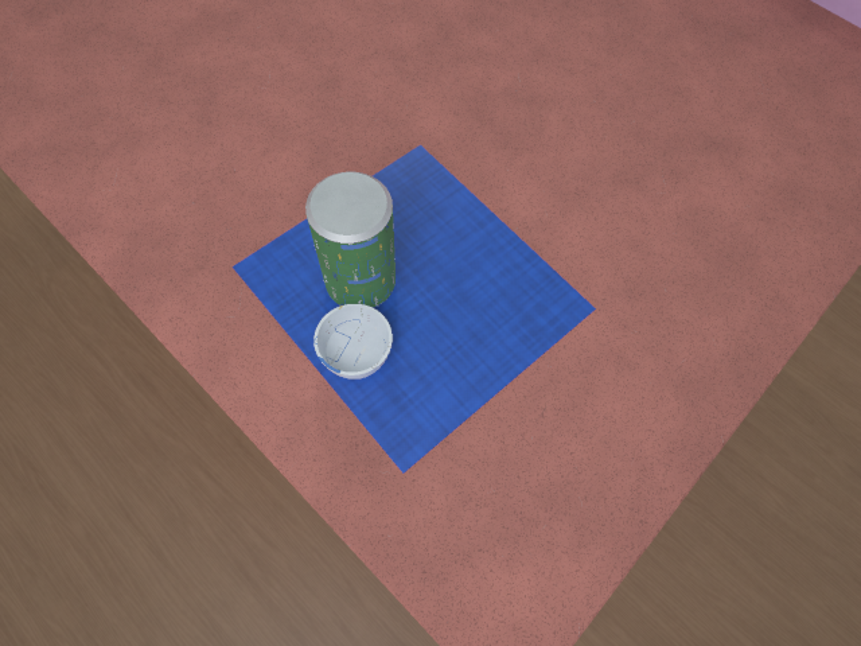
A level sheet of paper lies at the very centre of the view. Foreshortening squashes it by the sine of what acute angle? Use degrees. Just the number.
65

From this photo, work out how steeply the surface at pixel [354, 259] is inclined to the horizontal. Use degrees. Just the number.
90

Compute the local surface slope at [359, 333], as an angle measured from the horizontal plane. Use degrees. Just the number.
0

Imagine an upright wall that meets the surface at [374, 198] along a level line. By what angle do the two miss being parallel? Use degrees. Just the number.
90

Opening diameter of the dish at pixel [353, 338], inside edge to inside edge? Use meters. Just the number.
0.06

